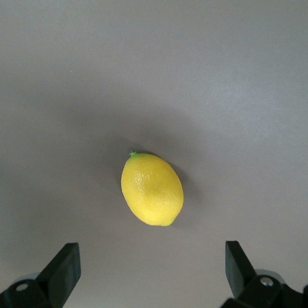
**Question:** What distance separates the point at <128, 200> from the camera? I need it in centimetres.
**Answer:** Maybe 27.8 centimetres.

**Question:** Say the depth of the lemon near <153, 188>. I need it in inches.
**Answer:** Estimated at 10.4 inches.

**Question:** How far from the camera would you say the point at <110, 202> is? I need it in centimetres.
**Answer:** Close to 33.0 centimetres.

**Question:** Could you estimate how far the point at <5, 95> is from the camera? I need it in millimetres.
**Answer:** Close to 324 millimetres.

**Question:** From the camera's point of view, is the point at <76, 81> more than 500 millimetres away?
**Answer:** No

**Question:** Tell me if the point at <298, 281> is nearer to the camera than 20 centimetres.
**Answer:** No

